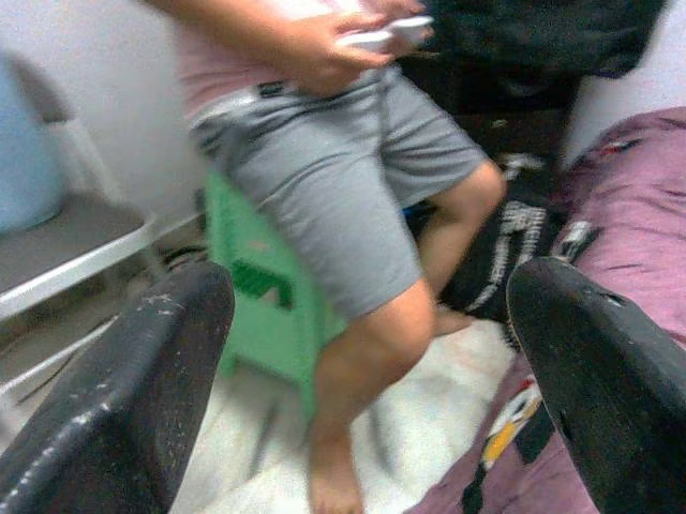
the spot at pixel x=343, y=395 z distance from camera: 69.0 centimetres
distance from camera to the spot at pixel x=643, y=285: 68.4 centimetres
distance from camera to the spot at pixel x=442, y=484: 76.9 centimetres
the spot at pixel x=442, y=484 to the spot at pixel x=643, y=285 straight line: 47.4 centimetres
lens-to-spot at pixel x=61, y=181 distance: 94.1 centimetres
